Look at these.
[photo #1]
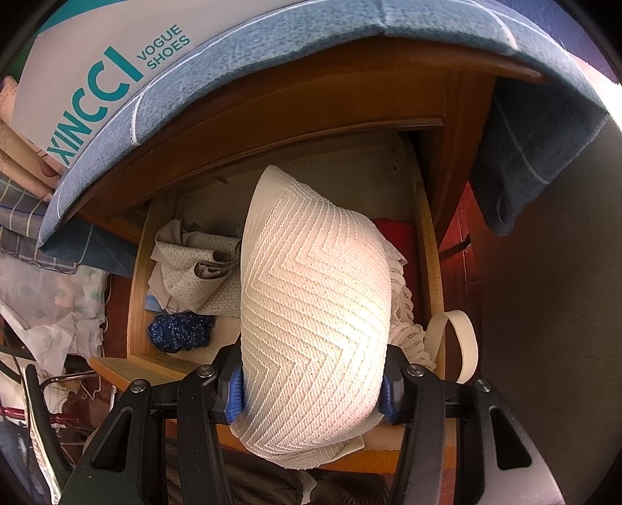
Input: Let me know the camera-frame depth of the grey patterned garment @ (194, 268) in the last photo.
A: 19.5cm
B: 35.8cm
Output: A
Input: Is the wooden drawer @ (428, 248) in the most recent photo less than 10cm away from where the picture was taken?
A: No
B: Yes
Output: A
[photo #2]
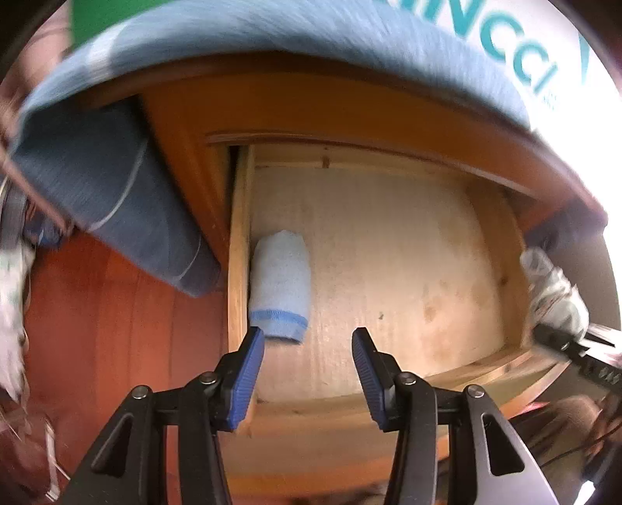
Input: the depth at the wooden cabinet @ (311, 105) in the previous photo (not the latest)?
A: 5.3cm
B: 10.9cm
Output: B
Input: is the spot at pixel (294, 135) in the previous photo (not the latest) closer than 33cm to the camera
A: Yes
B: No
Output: A
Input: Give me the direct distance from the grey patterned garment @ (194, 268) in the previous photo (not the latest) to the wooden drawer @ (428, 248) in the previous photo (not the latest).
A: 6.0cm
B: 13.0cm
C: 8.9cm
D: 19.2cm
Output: D
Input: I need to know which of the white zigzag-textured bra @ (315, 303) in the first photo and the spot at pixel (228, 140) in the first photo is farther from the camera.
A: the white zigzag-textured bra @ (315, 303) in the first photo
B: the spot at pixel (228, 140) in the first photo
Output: B
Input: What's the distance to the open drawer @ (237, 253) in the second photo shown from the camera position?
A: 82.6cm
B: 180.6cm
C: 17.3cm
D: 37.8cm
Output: C
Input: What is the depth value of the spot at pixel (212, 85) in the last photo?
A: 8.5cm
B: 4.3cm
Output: A
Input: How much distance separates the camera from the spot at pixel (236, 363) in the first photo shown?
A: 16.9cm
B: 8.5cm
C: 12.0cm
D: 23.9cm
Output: B
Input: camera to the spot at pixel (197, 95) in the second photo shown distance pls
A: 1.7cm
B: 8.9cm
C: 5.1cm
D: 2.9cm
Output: B
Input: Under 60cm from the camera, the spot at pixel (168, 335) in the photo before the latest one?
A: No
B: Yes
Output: B
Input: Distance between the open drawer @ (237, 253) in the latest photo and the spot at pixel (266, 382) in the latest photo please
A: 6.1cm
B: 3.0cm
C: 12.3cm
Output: C
